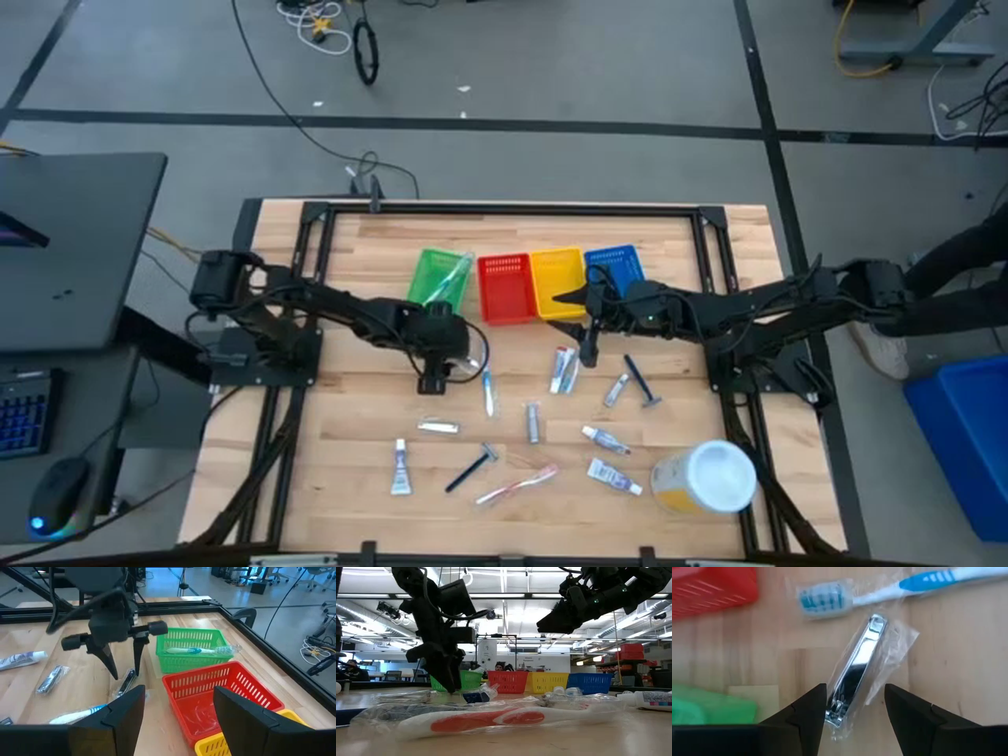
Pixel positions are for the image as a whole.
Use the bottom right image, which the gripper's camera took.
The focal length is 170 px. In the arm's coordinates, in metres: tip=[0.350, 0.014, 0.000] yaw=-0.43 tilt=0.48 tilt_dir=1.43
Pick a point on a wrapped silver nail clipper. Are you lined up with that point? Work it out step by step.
Wrapped silver nail clipper: at (855, 669)
Where the gripper would land: (857, 692)
Error right in the image ≈ 0.000 m
Error up in the image ≈ 0.015 m
Image right, in the arm's axes = (cos(yaw), sin(yaw)) = (cos(-0.43), sin(-0.43)) = (0.909, -0.417)
Image up, in the arm's axes = (-sin(yaw), cos(yaw)) = (0.417, 0.909)
Move = error right * image right + error up * image up = 0.000 * (0.909, -0.417) + 0.015 * (0.417, 0.909) = (0.006, 0.014) m
Goal = tip + move = (0.350, 0.014) + (0.006, 0.014) = (0.356, 0.028) m
Length of the move = sqrt(0.006^2 + 0.014^2) = 0.015 m
Lined up (within 0.02 m)? 0.015 < 0.02, so yes
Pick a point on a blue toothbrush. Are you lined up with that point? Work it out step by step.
Blue toothbrush: at (892, 590)
Where the gripper would land: (857, 692)
Error right in the image ≈ 0.025 m
Error up in the image ≈ 0.068 m
Image right, in the arm's axes = (cos(yaw), sin(yaw)) = (cos(-0.43), sin(-0.43)) = (0.909, -0.417)
Image up, in the arm's axes = (-sin(yaw), cos(yaw)) = (0.417, 0.909)
Move = error right * image right + error up * image up = 0.025 * (0.909, -0.417) + 0.068 * (0.417, 0.909) = (0.051, 0.051) m
Goal = tip + move = (0.350, 0.014) + (0.051, 0.051) = (0.401, 0.065) m
Length of the move = sqrt(0.051^2 + 0.051^2) = 0.072 m
Lined up (within 0.02 m)? 0.072 >= 0.02, so no
